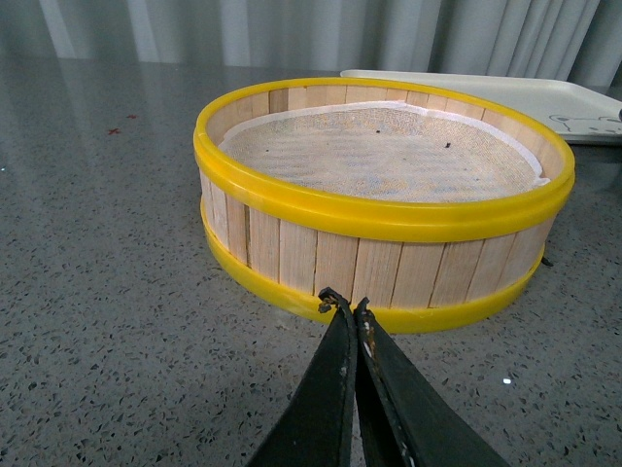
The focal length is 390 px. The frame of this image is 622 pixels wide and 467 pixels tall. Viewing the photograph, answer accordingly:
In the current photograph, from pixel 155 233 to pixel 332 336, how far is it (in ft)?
0.606

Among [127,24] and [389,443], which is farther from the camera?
[127,24]

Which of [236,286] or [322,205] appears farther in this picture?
[236,286]

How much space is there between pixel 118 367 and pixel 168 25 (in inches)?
25.34

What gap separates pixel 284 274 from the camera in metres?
0.179

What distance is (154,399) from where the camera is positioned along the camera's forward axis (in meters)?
0.147

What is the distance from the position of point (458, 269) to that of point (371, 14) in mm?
619

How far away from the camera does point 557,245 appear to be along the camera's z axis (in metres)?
0.251

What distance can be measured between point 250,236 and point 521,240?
12.2 cm

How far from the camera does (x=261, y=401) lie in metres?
0.150

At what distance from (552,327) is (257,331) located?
5.67 inches

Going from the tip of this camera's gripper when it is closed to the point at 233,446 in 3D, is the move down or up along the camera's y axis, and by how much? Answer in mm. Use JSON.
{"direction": "down", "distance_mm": 51}

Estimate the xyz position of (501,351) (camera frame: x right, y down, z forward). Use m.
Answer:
(0.087, 0.051, 0.176)

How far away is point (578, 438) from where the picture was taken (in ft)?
0.469

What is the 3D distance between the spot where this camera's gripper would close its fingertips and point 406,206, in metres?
0.064

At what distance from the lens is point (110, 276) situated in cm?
20.3

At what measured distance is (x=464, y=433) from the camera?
0.200 ft

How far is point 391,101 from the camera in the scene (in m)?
0.328

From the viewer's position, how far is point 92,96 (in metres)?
0.477

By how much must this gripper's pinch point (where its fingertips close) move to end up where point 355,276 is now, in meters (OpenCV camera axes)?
(0.010, -0.005, 0.065)

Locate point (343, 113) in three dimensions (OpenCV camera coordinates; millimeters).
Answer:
(28, -107, 330)

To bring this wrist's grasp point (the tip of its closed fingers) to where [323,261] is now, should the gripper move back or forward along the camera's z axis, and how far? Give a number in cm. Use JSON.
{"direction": "forward", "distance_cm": 6.4}

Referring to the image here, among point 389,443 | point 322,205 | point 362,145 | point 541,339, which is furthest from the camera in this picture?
point 362,145

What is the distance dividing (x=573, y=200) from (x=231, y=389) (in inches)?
11.75

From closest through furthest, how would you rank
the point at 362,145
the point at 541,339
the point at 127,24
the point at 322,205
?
the point at 322,205
the point at 541,339
the point at 362,145
the point at 127,24

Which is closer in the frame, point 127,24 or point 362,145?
point 362,145

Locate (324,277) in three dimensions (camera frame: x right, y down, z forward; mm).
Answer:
(6, 17, 171)
